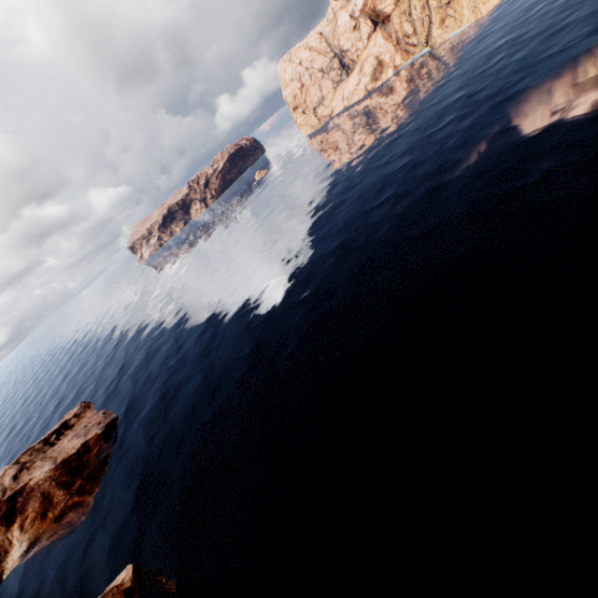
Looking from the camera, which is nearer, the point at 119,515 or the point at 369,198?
the point at 119,515

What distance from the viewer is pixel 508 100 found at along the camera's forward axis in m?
44.1

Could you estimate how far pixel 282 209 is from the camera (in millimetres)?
75438

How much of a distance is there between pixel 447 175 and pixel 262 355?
3436cm

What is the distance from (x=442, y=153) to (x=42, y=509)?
76.7m

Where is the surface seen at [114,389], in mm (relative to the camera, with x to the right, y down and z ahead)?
(-37629, 18386, 60969)

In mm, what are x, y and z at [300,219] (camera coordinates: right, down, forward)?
(296, -16850, 63062)

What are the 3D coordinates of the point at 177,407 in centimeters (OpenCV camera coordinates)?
(-1674, 1506, 4138)

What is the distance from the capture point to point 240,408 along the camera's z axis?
1309 inches

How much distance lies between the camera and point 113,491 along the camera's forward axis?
3703cm

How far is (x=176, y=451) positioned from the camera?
3500cm

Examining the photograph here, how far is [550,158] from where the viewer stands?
3069 cm

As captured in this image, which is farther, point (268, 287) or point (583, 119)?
point (268, 287)

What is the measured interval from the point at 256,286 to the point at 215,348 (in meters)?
13.1

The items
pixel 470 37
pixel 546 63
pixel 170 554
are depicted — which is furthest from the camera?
pixel 470 37

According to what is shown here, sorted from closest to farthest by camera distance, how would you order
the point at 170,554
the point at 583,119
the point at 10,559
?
the point at 170,554 → the point at 583,119 → the point at 10,559

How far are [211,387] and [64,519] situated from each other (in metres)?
25.9

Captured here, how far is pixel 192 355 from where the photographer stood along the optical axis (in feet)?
163

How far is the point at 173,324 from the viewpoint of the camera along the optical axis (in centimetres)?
6606

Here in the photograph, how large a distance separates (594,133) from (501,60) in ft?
131

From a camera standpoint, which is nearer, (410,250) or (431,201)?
(410,250)

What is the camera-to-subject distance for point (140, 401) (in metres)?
49.8

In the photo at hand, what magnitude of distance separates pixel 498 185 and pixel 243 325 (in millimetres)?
37087
